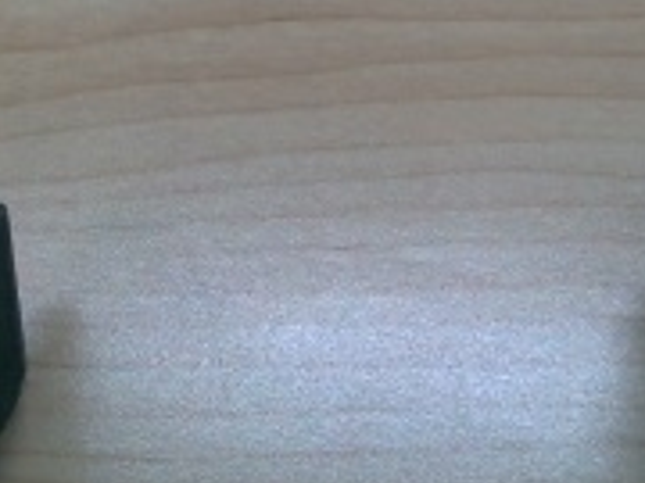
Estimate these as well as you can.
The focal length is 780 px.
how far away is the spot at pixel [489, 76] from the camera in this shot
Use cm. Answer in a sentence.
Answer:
From the lens, the spot at pixel [489, 76] is about 12.5 centimeters away.
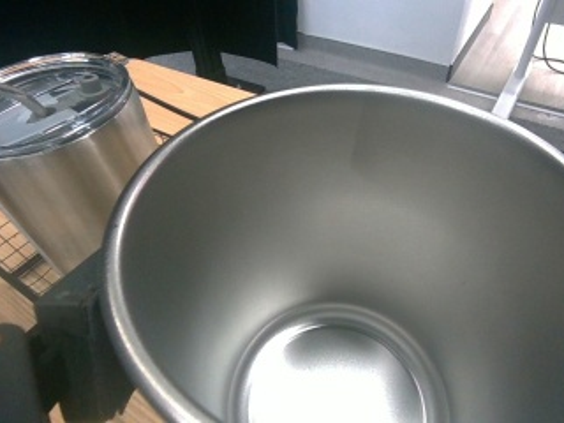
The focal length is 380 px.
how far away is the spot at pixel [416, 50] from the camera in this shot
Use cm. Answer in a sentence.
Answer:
From the lens, the spot at pixel [416, 50] is about 167.6 centimeters away.
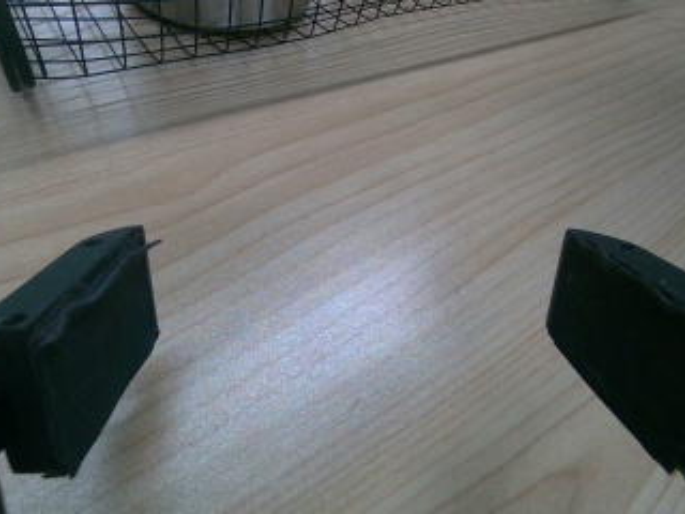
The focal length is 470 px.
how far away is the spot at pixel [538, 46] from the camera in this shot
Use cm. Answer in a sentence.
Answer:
From the lens, the spot at pixel [538, 46] is about 25.2 centimeters away.
